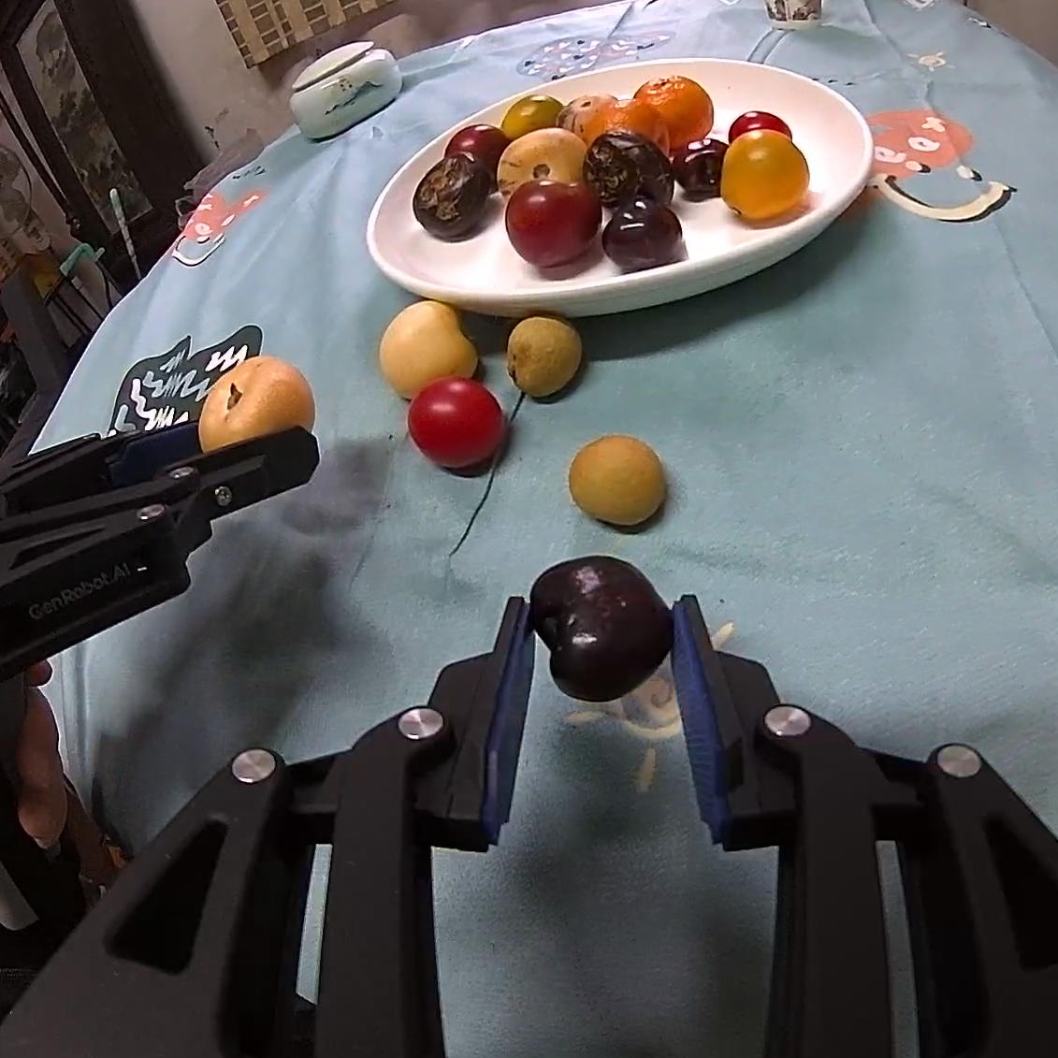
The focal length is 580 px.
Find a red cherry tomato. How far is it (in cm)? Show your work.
Location: (455, 421)
Opposite edges: (424, 455), (488, 391)
Size in pixels = √((488 - 424)² + (455 - 391)²) = 91 px
Real size ≈ 3.0 cm
Distance from the camera = focal length × real size / size in pixels = 580 × 3.0 / 91 = 19.1 cm
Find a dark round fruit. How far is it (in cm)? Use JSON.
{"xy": [450, 201], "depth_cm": 25.8}
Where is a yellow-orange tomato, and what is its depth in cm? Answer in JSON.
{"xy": [766, 176], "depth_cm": 20.8}
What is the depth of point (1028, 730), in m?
0.10
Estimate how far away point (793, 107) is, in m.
0.26
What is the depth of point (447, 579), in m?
0.17
